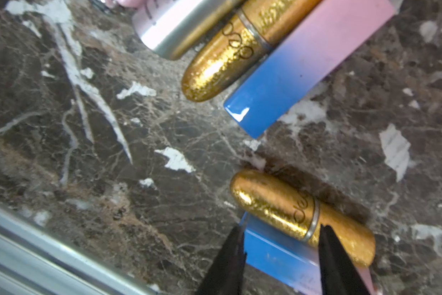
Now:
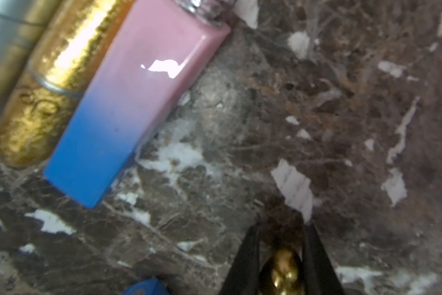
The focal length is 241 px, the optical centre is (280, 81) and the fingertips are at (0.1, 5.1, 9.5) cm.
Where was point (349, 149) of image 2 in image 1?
out of view
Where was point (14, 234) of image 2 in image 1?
[139, 168]
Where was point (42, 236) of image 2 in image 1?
[163, 172]
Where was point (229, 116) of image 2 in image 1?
[357, 82]
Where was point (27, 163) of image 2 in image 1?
[200, 99]
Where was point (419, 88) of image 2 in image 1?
out of view
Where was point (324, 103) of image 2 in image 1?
[437, 80]
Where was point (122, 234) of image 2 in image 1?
[236, 176]
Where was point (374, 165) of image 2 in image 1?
out of view
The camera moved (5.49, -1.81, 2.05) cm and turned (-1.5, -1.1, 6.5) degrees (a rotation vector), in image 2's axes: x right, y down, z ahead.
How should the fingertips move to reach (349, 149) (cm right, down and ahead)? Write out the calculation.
Match in image 1: out of view, so can't triangulate
Estimated depth ~ 8.8 cm
Right of the camera ~ 2.5 cm
Down from the camera ~ 2.3 cm
Offset = (right, down, depth) - fingertips = (2.5, 2.3, 8.8) - (0.1, 5.1, 9.5) = (2.4, -2.8, -0.7) cm
If I closed now, would that point be between the fingertips? no
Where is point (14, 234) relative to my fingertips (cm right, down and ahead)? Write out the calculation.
Match in image 1: (139, 168)
Lens distortion: small
Corrected for the turn = (139, 168) rotated by (1.5, 1.1, -6.5) degrees = (157, 175)
Parallax in x = 157 - 14 = 143 px
Pixels from centre = 157 - 280 = -123 px
Depth = (focal length * move right - pixels from centre * move ahead) / parallax = (241 * 5.49 - (-123) * 2.05) / 143 = (1323.09 - (-252.15)) / 143 = 1575.24 / 143 = 11.0 cm
Right of the camera ~ -12.2 cm
Down from the camera ~ 6.6 cm
Offset = (right, down, depth) - fingertips = (-12.2, 6.6, 11.0) - (0.1, 5.1, 9.5) = (-12.3, 1.5, 1.5) cm
If I closed now, would that point be between the fingertips? no
